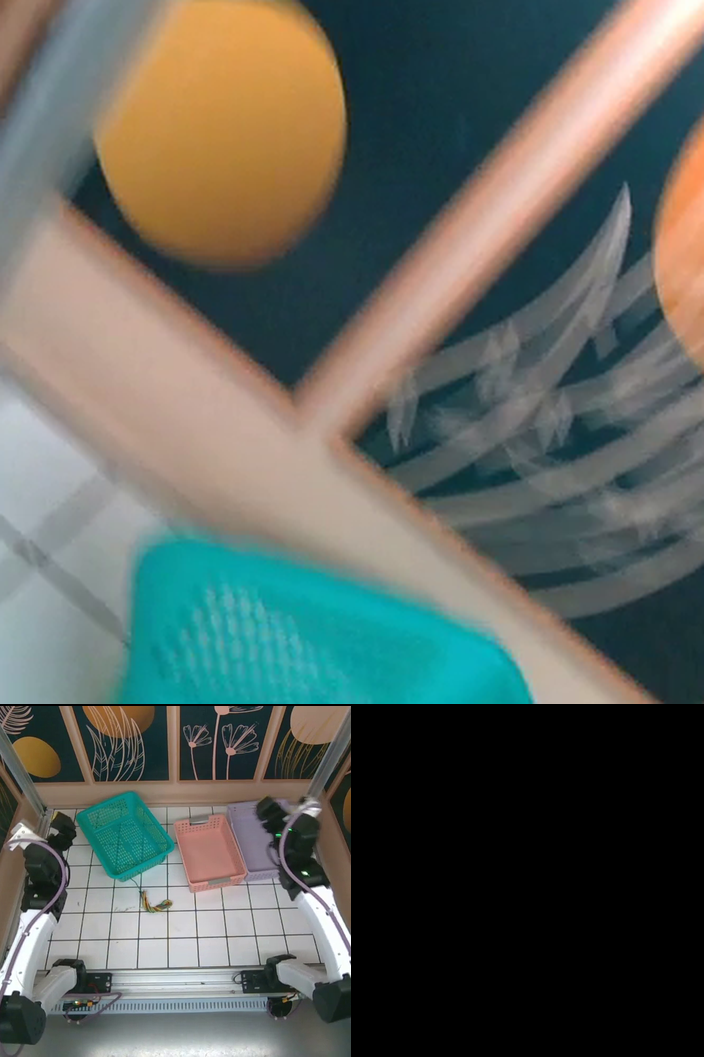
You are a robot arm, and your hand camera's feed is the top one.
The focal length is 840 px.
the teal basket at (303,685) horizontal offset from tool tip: left 2.4cm
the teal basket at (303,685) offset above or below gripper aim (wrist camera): down 35.2cm
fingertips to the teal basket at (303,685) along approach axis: 27.7cm
